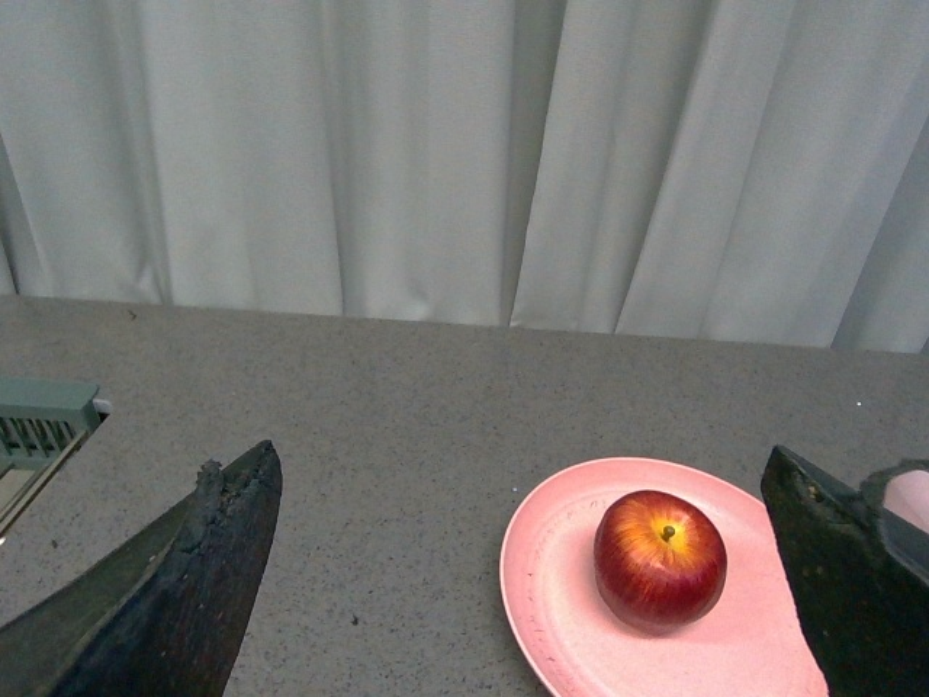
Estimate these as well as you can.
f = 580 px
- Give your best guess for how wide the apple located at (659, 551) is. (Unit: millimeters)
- about 77 mm
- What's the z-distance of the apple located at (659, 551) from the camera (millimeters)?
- about 340 mm
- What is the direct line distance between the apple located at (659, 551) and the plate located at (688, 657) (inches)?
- about 3.1 in
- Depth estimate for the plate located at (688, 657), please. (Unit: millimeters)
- about 357 mm
